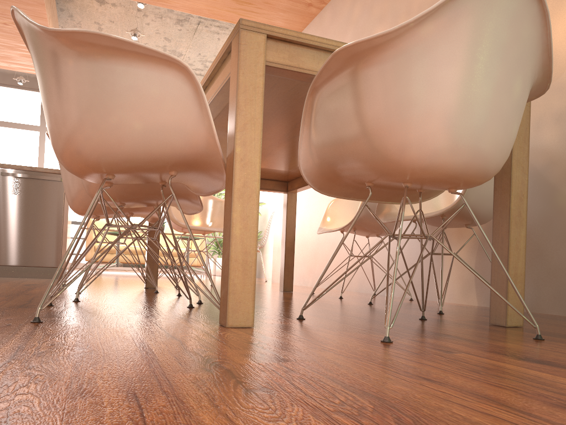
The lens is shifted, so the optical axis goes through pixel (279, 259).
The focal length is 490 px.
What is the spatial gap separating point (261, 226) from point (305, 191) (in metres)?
3.56

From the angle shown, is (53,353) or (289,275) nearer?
(53,353)

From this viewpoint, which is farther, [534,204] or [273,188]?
[273,188]

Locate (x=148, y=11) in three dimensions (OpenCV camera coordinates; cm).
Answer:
(-168, -319, 628)

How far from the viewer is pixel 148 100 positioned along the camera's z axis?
4.24ft

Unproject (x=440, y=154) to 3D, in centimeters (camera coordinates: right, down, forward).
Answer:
(40, -26, 122)

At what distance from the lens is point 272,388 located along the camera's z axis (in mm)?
645

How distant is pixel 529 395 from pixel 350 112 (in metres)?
0.88

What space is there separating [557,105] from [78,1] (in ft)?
19.4

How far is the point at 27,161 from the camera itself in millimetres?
8504

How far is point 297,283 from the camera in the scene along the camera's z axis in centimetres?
519

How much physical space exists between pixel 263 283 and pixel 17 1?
12.0 ft

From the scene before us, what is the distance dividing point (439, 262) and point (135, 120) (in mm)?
2304

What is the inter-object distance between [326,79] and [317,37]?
0.12m

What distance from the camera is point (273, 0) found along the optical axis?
4.79 metres

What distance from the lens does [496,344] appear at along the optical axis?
1.17 m

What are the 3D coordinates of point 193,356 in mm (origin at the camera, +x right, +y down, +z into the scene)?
(-149, 167, 845)

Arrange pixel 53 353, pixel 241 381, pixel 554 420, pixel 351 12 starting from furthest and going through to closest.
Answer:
pixel 351 12, pixel 53 353, pixel 241 381, pixel 554 420

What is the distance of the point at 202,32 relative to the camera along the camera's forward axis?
677 cm

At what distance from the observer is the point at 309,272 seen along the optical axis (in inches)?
194

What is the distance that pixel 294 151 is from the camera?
2581 millimetres

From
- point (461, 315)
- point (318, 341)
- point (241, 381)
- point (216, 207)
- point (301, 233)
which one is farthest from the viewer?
point (301, 233)

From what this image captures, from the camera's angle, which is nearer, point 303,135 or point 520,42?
point 520,42
